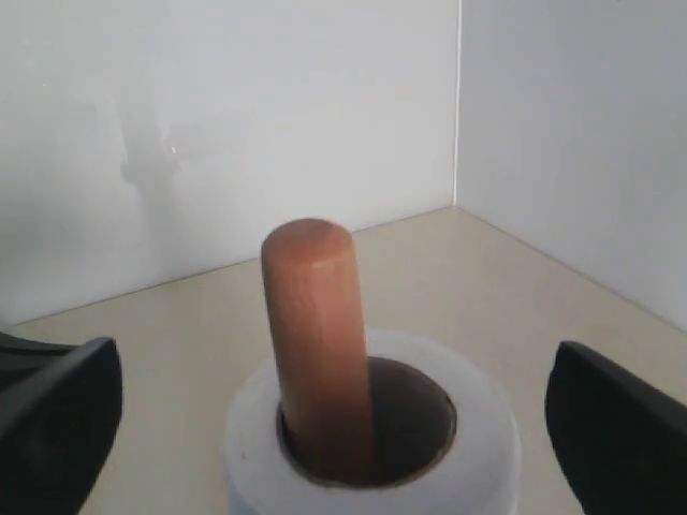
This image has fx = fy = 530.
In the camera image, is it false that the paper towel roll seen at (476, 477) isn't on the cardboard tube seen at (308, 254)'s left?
no

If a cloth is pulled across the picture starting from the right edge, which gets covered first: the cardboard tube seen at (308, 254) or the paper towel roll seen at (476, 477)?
the paper towel roll

